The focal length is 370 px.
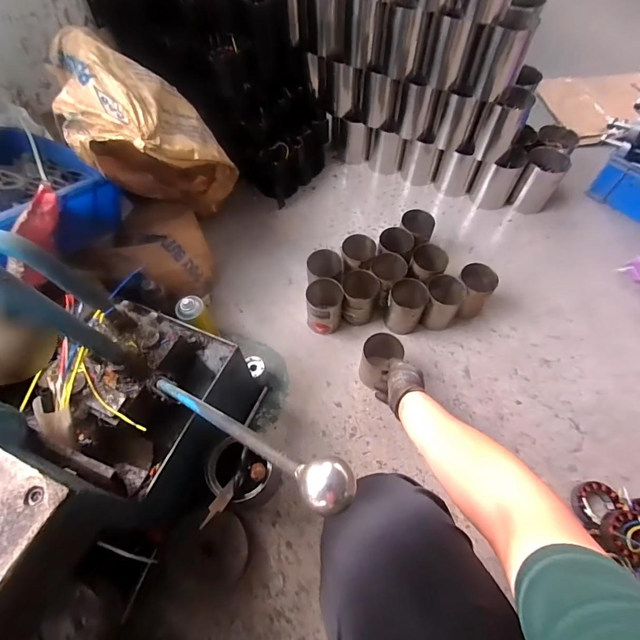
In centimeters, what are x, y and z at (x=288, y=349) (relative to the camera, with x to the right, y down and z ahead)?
(-8.2, 7.6, 97.1)

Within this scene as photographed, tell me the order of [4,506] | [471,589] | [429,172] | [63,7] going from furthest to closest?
[429,172], [63,7], [4,506], [471,589]

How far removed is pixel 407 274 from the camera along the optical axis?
0.959 metres

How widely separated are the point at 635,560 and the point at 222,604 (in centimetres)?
75.7

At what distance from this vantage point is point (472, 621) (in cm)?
32.5

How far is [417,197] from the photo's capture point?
127.5cm

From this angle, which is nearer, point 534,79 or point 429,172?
point 534,79

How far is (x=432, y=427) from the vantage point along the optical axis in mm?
537

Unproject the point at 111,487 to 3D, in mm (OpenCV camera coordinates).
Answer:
(-284, 227, 510)

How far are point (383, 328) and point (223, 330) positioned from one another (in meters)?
0.425

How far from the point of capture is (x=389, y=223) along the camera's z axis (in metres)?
1.183

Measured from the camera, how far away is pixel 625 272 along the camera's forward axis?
1.081 metres

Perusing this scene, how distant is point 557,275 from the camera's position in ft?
3.370

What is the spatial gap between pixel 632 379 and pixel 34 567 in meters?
1.168

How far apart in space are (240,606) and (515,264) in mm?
1080

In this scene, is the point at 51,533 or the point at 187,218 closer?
the point at 51,533

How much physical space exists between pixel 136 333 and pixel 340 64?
0.982 metres

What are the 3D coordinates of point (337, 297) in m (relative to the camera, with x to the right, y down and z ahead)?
(0.040, -0.057, 0.904)

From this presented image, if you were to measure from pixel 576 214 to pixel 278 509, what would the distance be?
4.321 feet

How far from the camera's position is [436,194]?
50.04 inches

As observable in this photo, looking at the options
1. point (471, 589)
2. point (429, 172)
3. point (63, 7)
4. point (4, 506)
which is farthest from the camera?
point (429, 172)

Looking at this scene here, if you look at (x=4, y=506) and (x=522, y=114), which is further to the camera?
(x=522, y=114)

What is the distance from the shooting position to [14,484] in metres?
0.411
